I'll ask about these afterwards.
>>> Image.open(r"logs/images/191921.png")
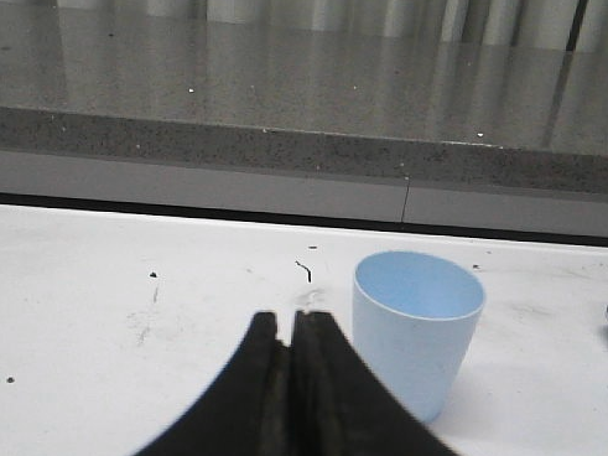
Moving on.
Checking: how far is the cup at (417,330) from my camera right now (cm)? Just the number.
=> 32.2
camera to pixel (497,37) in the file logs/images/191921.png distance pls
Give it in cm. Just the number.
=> 111.1
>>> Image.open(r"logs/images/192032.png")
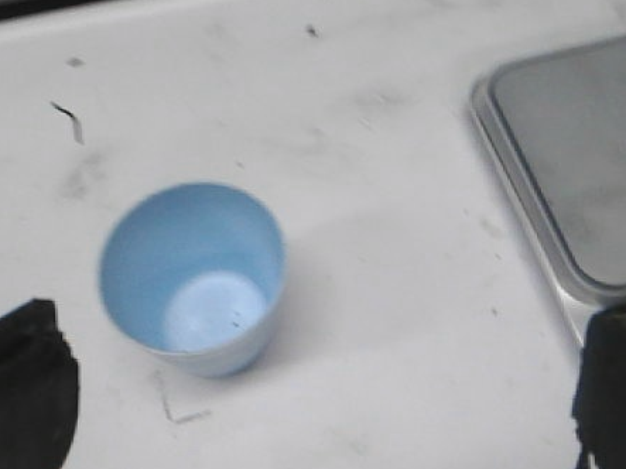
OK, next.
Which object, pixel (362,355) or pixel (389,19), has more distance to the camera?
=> pixel (389,19)
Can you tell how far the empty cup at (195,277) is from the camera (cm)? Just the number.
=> 36.1
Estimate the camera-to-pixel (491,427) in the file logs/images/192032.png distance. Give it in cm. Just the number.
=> 33.5
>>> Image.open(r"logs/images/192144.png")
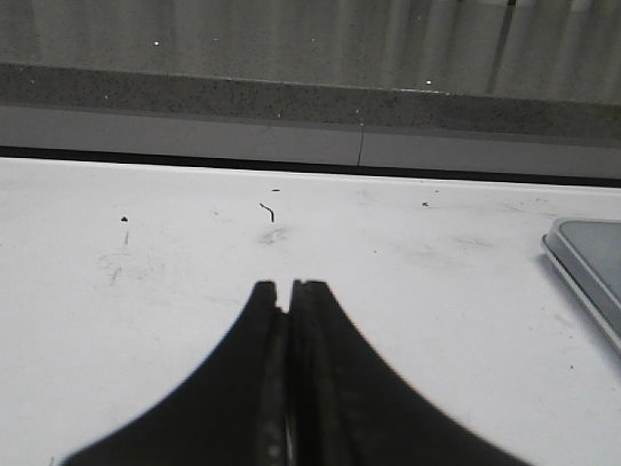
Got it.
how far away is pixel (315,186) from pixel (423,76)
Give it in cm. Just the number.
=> 17.1
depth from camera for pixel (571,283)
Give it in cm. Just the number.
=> 42.4
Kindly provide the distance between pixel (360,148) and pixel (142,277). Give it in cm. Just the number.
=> 27.2
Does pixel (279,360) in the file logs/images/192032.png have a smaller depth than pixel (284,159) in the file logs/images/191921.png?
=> yes
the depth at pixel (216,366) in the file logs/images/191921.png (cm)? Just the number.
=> 39.6
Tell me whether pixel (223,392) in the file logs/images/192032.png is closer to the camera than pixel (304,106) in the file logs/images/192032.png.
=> yes
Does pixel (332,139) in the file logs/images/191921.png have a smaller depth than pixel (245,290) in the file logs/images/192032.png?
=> no
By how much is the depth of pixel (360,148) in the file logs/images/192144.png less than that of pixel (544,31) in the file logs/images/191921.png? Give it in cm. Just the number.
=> 52.6
